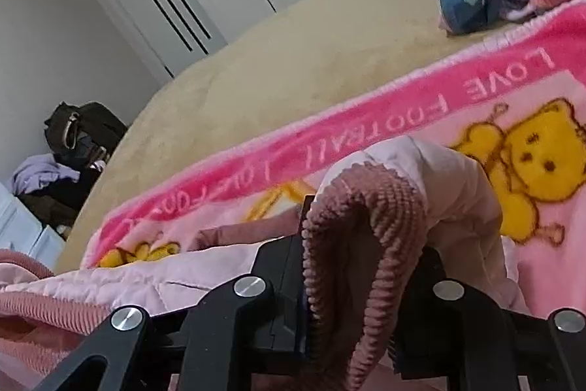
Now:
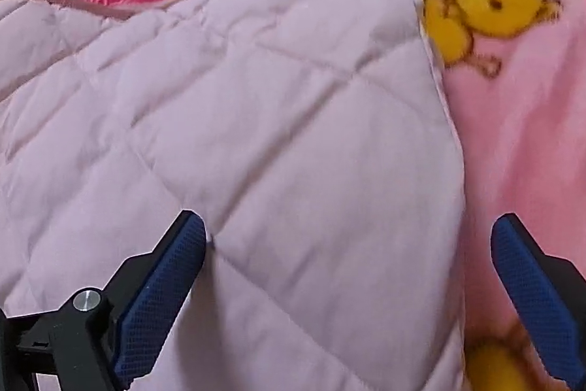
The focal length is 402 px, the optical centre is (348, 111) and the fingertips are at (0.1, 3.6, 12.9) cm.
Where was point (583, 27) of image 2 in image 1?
out of view
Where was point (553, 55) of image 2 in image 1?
out of view
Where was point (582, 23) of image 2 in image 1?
out of view
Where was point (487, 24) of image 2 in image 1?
[546, 190]
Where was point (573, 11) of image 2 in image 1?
out of view
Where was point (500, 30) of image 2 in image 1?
[557, 194]
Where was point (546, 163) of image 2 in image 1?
out of view
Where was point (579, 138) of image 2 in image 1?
out of view
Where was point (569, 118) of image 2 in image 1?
out of view
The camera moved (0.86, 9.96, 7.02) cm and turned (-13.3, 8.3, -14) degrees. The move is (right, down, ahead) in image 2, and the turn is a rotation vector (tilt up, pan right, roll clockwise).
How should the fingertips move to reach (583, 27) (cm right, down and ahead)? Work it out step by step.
Match in image 1: out of view, so can't triangulate
Estimated depth ≈ 27.5 cm
Right of the camera ≈ 18.6 cm
Down from the camera ≈ -6.6 cm
From the fingertips = (right, down, depth) − fingertips = (18.6, -6.6, 27.5) − (0.1, 3.6, 12.9) = (18.5, -10.2, 14.6) cm
Between the fingers? no
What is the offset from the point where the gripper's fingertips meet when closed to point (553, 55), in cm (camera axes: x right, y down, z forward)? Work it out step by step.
Match in image 1: out of view, so can't triangulate
Estimated depth ≈ 26.1 cm
Right of the camera ≈ 14.7 cm
Down from the camera ≈ -4.0 cm
From the fingertips = (right, down, depth) − fingertips = (14.7, -4.0, 26.1) − (0.1, 3.6, 12.9) = (14.6, -7.6, 13.2) cm
Between the fingers? no
